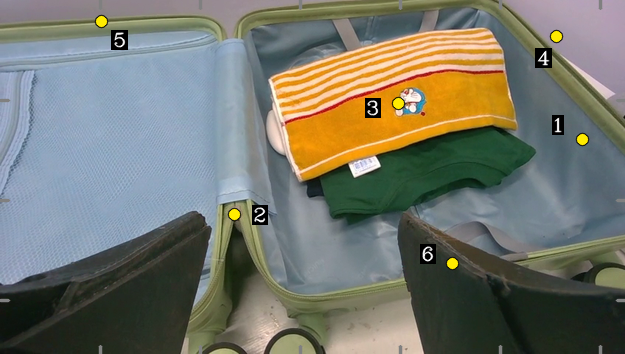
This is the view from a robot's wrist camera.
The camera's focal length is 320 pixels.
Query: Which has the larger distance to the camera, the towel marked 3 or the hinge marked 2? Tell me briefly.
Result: I'd go with the towel.
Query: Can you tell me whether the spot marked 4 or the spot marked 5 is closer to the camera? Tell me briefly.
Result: The spot marked 5 is nearer the lens.
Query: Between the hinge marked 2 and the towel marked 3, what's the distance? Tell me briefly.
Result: Just about 0.256 m.
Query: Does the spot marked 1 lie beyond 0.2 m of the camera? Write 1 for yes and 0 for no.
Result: 1
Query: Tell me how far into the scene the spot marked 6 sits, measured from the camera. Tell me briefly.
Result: That's 0.088 m.
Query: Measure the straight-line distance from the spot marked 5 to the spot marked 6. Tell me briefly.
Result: ~0.554 m
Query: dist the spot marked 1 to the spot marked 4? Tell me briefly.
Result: roughly 0.401 m
